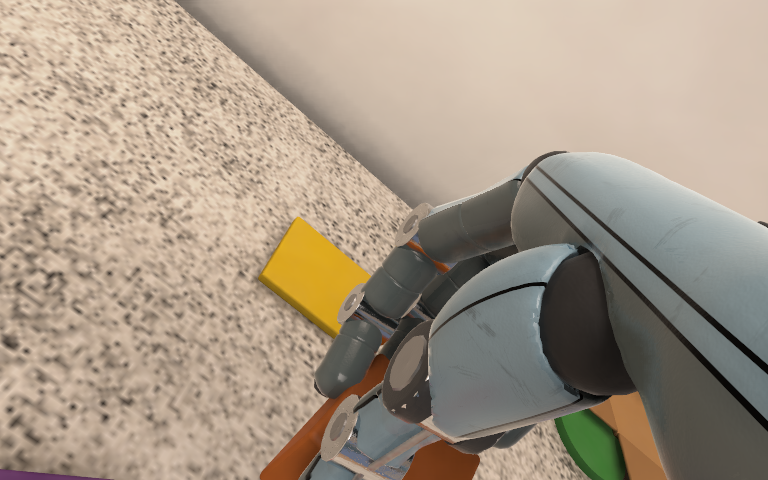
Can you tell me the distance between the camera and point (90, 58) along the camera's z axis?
0.448 metres

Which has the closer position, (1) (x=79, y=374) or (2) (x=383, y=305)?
(2) (x=383, y=305)

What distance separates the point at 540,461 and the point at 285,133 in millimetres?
350

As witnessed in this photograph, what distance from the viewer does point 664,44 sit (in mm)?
545

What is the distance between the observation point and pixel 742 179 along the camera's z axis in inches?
23.34

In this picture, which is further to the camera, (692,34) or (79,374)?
(692,34)

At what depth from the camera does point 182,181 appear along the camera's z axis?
435mm

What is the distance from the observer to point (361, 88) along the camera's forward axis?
0.615 meters

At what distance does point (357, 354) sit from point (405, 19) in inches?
17.37

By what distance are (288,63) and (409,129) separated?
133 millimetres

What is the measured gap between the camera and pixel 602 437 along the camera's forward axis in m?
0.599

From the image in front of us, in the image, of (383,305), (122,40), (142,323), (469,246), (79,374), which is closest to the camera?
(469,246)

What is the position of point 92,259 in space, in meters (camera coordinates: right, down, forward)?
(-0.159, 0.011, 0.348)

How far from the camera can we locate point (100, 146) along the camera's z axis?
40.3cm

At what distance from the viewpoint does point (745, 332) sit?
6.9 centimetres

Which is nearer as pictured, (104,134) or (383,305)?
(383,305)

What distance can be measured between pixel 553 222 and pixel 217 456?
0.261m

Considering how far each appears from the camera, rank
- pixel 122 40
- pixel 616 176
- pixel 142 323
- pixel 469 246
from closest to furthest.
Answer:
pixel 616 176 < pixel 469 246 < pixel 142 323 < pixel 122 40

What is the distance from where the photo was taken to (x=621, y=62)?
55.9cm

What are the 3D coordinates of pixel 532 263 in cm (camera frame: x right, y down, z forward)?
(2.6, 0.4, 11.2)

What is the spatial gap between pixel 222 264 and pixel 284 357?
0.073 meters

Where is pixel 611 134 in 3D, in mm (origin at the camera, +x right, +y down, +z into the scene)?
(211, -98, 594)

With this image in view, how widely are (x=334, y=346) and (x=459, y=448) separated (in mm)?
69
